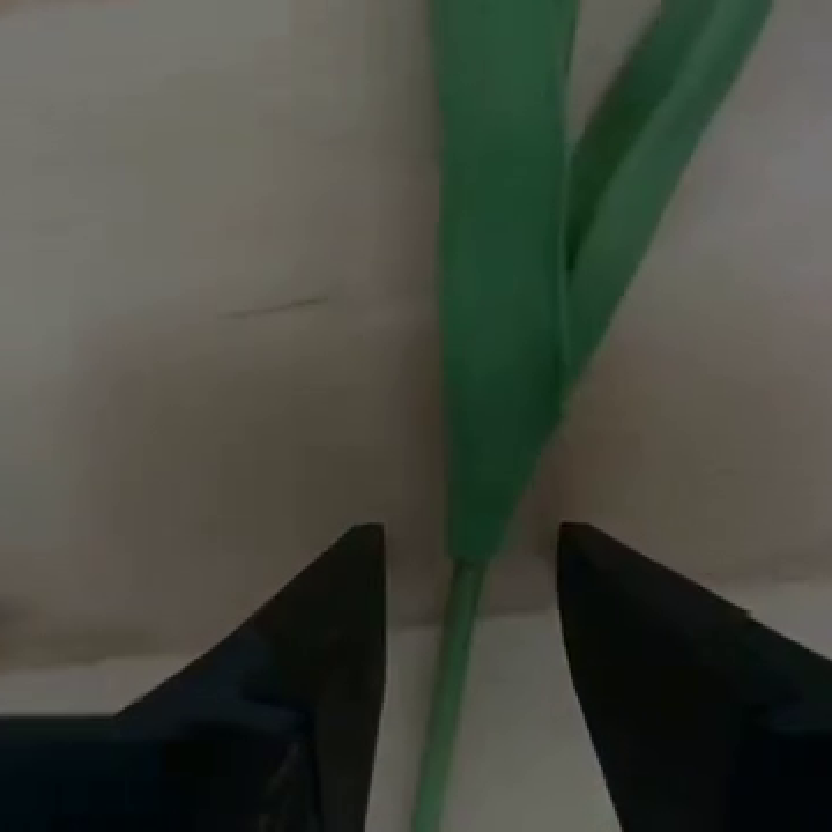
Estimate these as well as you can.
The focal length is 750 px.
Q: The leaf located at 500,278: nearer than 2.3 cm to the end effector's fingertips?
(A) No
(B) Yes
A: (A)
